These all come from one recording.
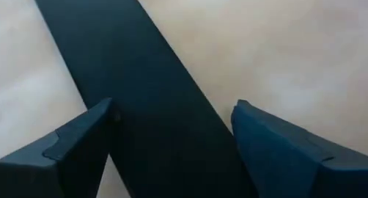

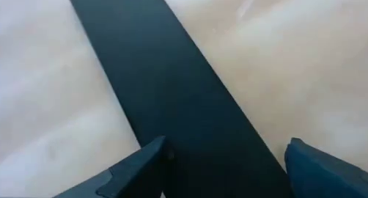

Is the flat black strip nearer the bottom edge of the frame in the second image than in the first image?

yes

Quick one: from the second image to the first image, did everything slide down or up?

up

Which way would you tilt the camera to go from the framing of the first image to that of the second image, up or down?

up

